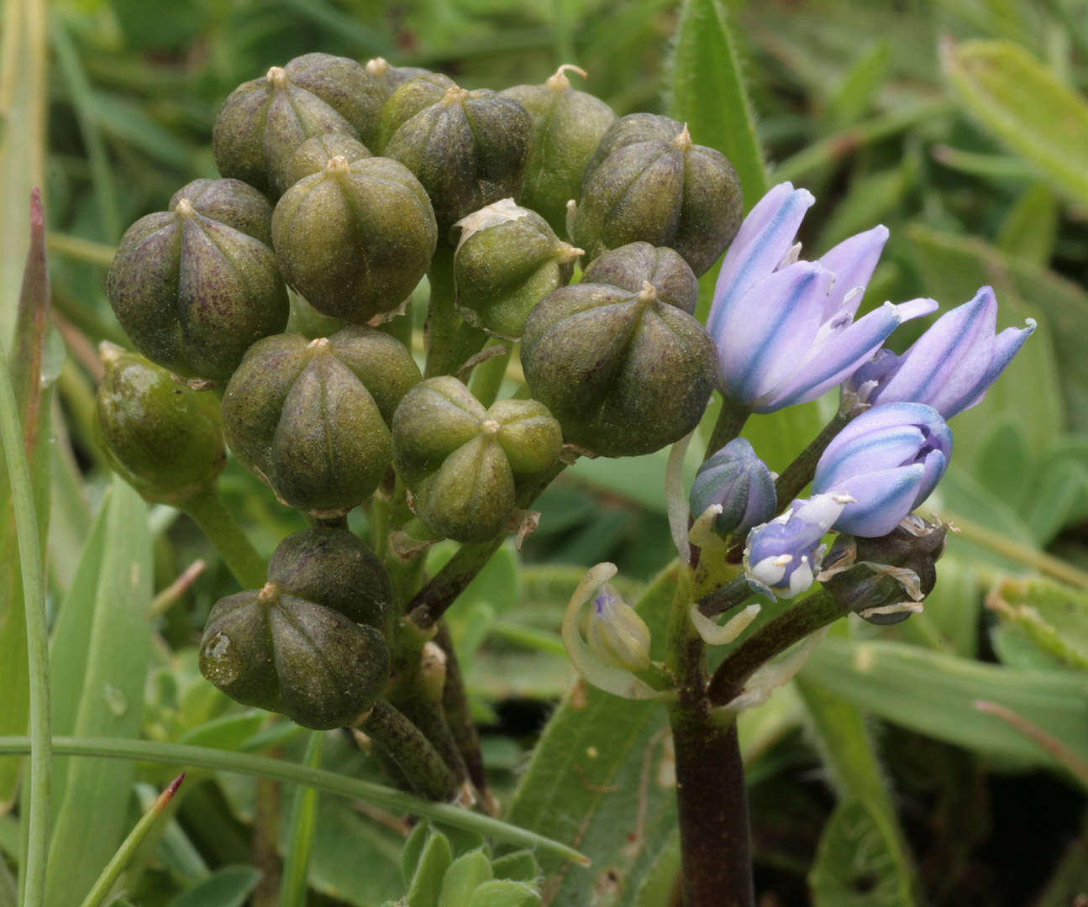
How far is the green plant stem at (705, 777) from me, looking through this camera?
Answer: Around 72 mm.
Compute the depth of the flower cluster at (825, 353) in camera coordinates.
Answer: Around 66 mm.
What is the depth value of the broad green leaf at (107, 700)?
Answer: Around 80 mm.
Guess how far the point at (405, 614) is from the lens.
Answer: Around 71 mm.
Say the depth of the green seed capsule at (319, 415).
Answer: Around 62 mm.
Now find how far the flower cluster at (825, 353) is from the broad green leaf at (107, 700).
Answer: Around 33 mm.
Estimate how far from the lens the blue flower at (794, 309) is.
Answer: Around 66 mm.
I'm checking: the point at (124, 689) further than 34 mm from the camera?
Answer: Yes.
